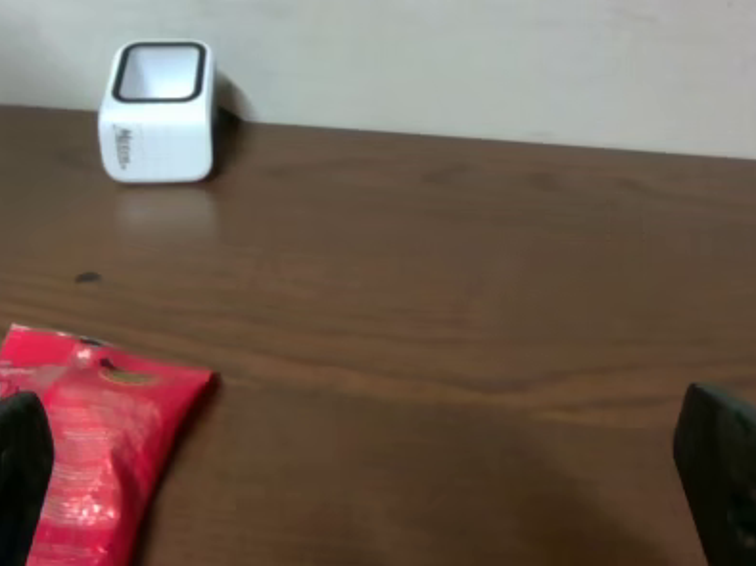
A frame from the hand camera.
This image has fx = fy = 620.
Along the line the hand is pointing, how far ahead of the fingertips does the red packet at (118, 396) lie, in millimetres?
The approach-axis offset between the TCP and the red packet at (118, 396) is 141 millimetres.

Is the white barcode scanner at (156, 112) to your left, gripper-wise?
yes

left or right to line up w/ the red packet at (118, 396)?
To reach the red packet at (118, 396), the hand has to go left.

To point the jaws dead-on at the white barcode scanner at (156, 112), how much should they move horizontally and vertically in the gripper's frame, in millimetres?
To center the white barcode scanner at (156, 112) on the tool axis, the gripper moves 154 millimetres to the left and 53 millimetres down.

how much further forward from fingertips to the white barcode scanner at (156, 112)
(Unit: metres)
Along the tool axis, the white barcode scanner at (156, 112) sits beyond the tool tip by 0.396 metres.

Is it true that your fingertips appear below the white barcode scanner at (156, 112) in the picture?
Yes.

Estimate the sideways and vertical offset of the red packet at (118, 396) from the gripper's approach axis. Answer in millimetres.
The alignment correction needed for the red packet at (118, 396) in the end effector's frame is 103 millimetres to the left and 112 millimetres down.

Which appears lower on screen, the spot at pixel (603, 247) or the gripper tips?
The gripper tips are lower in the camera image.

